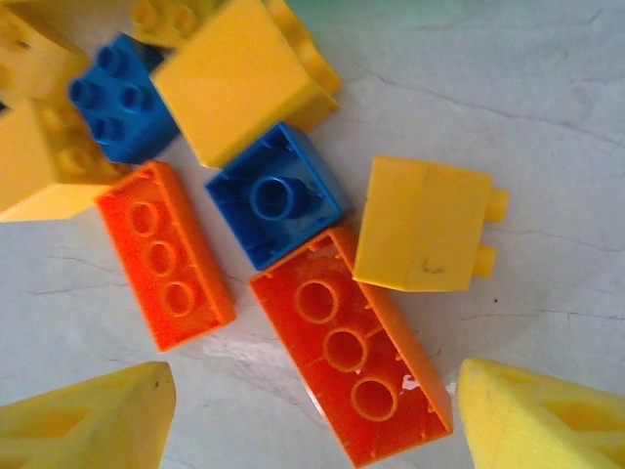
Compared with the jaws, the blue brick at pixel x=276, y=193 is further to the left in the image.
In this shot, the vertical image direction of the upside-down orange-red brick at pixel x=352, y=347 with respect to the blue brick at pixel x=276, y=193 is down.
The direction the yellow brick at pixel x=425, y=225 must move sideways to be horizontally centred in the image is left.
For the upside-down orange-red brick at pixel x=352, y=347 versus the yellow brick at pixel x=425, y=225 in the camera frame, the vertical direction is down.
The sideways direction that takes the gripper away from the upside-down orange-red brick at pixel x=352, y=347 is left.
